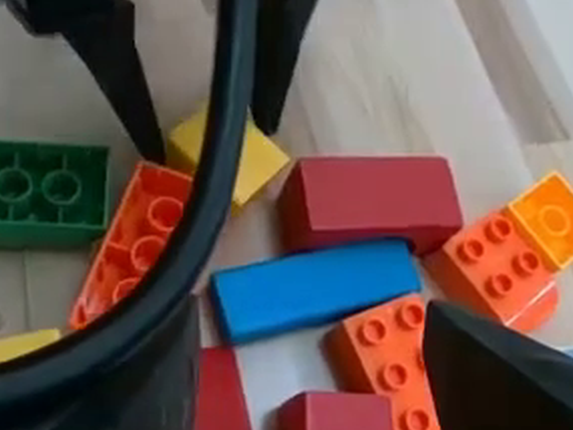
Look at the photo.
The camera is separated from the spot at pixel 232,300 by 8.8 inches.
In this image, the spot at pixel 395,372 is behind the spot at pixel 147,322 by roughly 5.4 inches.
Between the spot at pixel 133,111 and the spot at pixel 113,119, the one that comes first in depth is the spot at pixel 133,111.
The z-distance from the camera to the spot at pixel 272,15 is 9.0 inches.
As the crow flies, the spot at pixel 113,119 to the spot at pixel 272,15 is 3.0 inches.
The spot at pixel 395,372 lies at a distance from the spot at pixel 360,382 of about 0.5 inches.
